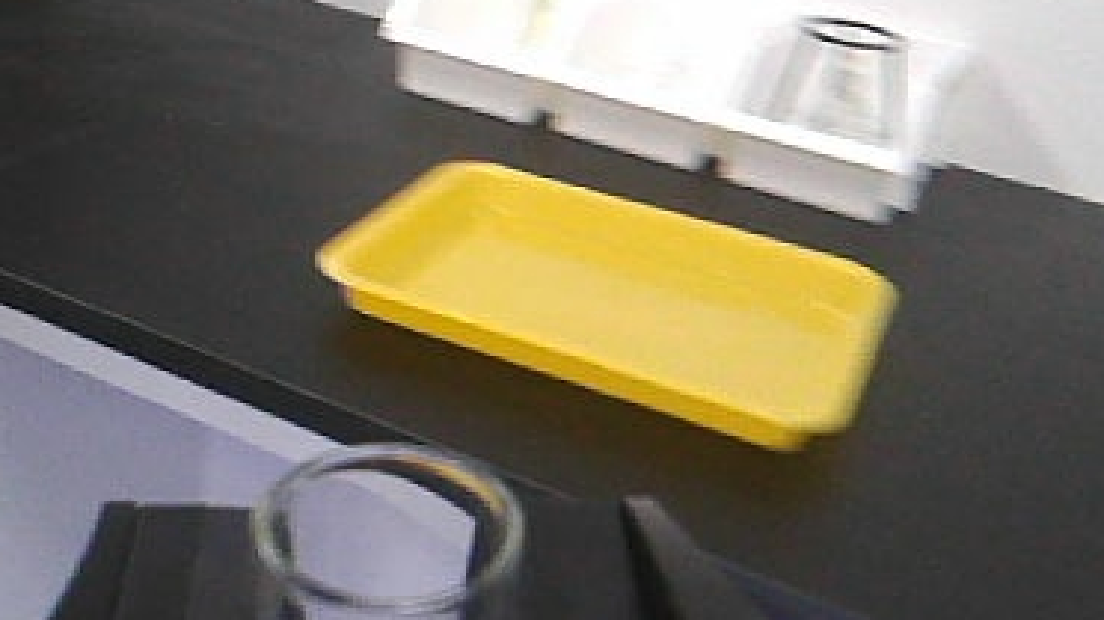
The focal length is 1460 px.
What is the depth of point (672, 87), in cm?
145.0
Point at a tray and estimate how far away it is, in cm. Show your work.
Location: (743, 336)
Endpoints: (374, 209), (867, 373)
Size in the image = √((867 - 374)² + (373 - 209)²) = 520 px
Real size ≈ 34.5 cm
Depth = focal length × real size / size in the image = 1460 × 34.5 / 520 = 96.9 cm
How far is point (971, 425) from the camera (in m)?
0.90
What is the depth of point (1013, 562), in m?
0.77
